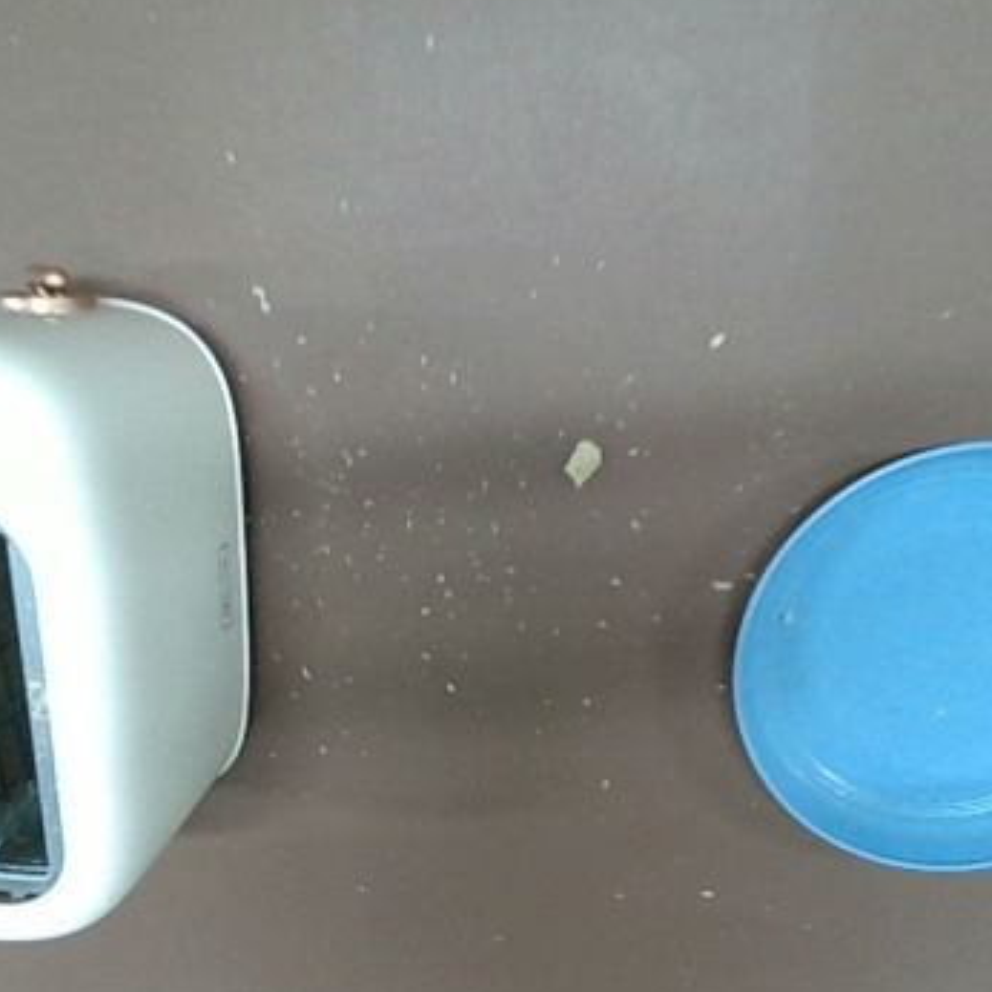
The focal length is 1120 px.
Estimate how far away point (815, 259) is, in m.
0.45
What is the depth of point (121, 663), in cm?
38.4
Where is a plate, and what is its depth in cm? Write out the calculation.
Position in the image: (976, 657)
Endpoints: (974, 442), (974, 870)
Size in the image = 870 - 442 = 428 px
Actual size ≈ 19.7 cm
Depth = focal length × actual size / size in the image = 1120 × 19.7 / 428 = 51.6 cm
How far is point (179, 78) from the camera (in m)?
0.45
